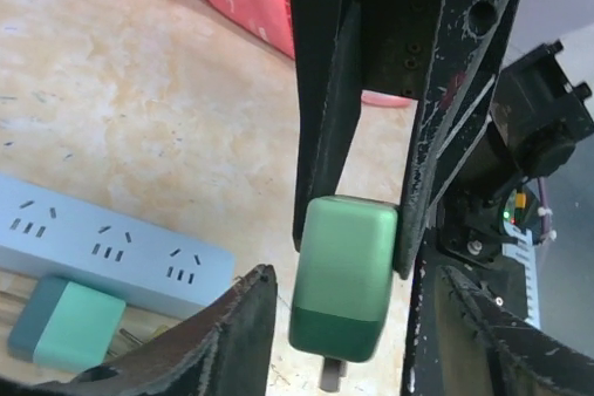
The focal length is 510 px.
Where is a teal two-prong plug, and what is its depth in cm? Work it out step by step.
Location: (66, 327)
Edges: (50, 367), (80, 284)
Size in the image = sqrt((80 - 50)**2 + (367 - 284)**2) = 88 px
Physical size ~ 4.4 cm
Depth = focal length * physical size / size in the image = 510 * 4.4 / 88 = 25.5 cm
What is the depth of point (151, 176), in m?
0.358
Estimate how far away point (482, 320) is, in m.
0.103
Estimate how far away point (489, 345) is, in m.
0.093
